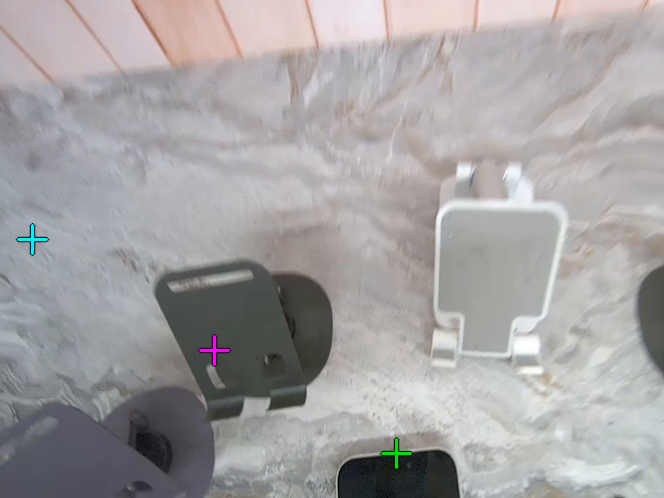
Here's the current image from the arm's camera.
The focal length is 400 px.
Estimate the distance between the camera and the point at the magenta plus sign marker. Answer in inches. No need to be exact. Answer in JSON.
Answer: {"value_in": 9}
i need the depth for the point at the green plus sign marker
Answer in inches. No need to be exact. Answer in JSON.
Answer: {"value_in": 9}
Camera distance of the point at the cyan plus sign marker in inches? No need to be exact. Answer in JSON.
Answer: {"value_in": 15}
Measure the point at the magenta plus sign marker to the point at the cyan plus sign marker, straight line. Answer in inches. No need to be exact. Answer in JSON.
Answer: {"value_in": 9}
